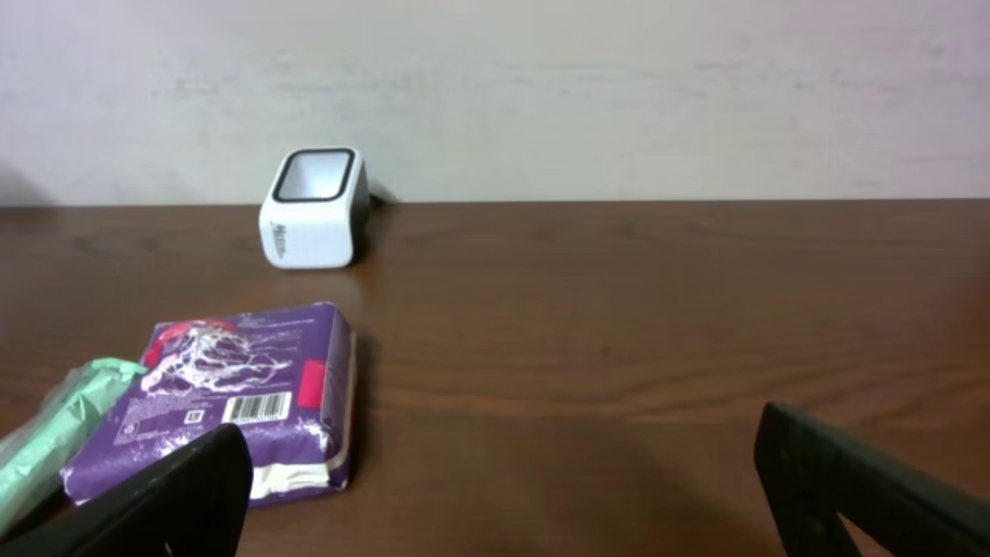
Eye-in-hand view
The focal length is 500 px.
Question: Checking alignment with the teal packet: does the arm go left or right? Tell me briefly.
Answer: It's left for the teal packet.

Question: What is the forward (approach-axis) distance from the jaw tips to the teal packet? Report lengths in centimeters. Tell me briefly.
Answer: 13.6 cm ahead.

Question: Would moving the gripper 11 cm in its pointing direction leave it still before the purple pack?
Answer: yes

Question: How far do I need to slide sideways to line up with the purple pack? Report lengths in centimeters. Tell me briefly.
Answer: 13.4 cm to the left, more or less.

